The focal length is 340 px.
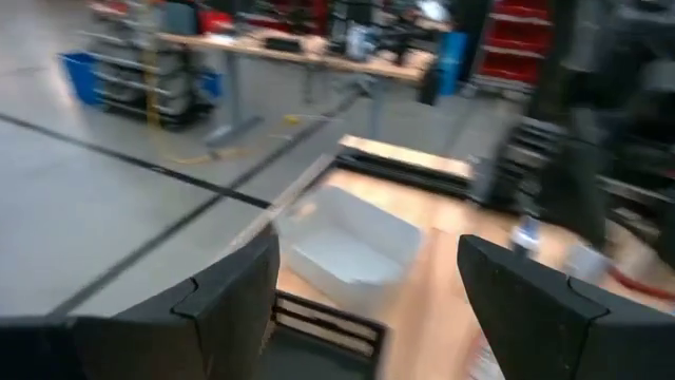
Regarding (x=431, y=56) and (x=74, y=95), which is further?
(x=74, y=95)

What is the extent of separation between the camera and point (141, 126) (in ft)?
9.440

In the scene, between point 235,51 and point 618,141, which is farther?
point 235,51

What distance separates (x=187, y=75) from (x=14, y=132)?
1.343m

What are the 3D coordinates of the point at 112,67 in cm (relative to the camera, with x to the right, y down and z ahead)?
(-187.1, -103.4, 277.1)

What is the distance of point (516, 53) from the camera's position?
13.016ft

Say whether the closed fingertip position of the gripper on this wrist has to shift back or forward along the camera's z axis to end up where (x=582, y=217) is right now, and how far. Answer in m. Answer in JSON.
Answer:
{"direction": "forward", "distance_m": 0.124}

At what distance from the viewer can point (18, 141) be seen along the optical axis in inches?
97.55

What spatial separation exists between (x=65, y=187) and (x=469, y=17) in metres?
4.125

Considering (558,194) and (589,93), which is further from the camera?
(589,93)

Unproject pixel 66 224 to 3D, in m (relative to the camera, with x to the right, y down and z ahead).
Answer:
(-1.458, 0.166, 1.801)

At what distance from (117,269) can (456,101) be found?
369.6 cm

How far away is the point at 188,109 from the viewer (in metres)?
2.920

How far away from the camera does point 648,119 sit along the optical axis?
246 millimetres

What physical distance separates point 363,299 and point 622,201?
0.283m

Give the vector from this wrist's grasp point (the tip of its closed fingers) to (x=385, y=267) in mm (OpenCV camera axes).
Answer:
(61, 98, 428)

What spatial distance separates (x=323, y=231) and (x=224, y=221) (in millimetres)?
1475

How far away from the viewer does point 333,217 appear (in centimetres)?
60.2

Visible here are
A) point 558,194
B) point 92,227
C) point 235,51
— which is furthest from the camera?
point 235,51

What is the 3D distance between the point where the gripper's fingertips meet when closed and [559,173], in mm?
217

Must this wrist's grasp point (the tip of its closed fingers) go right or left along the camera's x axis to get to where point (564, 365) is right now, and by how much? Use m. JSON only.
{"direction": "right", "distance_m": 0.032}

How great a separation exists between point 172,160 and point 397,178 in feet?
7.078

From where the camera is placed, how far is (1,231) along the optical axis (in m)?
1.717

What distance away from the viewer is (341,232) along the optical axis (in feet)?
1.960

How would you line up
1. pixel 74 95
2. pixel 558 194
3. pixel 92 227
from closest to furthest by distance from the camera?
pixel 558 194, pixel 92 227, pixel 74 95

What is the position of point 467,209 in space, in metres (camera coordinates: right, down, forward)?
(0.257, 0.033, 0.687)

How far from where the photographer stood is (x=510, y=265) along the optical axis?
8.1 cm
